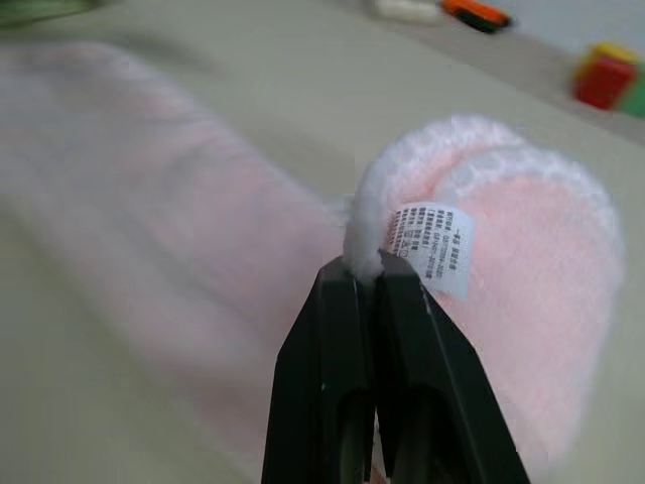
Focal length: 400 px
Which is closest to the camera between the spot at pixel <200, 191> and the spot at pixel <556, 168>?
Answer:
The spot at pixel <556, 168>.
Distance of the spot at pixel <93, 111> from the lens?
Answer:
24.4 cm.
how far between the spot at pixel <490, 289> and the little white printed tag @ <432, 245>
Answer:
2.2 cm.
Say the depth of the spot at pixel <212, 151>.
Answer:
23.6 cm.
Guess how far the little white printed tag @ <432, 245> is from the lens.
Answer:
9.7 cm.
